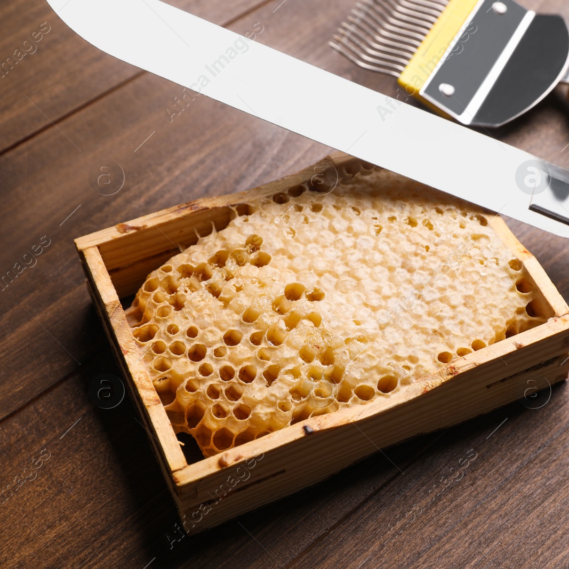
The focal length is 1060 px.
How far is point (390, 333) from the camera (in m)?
0.286
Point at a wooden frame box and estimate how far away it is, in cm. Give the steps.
Pixel: (318, 433)
Edge pixels: (113, 345), (563, 379)
Size in pixels = sqrt((563 - 113)**2 + (379 - 345)**2) = 451 px
Actual size ~ 12.1 cm
Distance = focal length * actual size / size in pixels = 1060 * 12.1 / 451 = 28.4 cm
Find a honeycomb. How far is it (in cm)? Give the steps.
Pixel: (324, 305)
Edge pixels: (143, 360), (509, 251)
Size in pixels = sqrt((509 - 143)**2 + (360 - 251)**2) = 382 px
Actual size ~ 10.4 cm
Distance = focal length * actual size / size in pixels = 1060 * 10.4 / 382 = 28.9 cm
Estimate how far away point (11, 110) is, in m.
0.354
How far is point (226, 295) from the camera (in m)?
0.288
